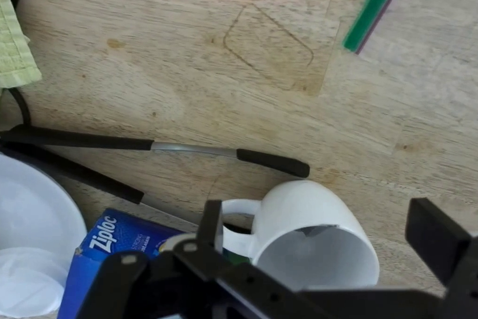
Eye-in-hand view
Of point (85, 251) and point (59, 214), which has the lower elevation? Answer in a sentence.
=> The one that's lower is point (59, 214).
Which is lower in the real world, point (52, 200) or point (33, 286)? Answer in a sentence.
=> The one that's lower is point (52, 200).
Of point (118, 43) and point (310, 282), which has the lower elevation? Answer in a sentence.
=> The one that's lower is point (118, 43).
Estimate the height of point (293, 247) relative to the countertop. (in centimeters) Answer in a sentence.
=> Relative to the countertop, the height of point (293, 247) is 3.7 cm.
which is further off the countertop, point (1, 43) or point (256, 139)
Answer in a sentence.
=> Of point (1, 43) and point (256, 139), point (1, 43) is higher.
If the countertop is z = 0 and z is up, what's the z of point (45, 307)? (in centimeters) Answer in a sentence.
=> Point (45, 307) is 4.1 cm above the countertop.
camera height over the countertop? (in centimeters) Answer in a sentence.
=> The lens's height over the countertop is 30.9 cm.
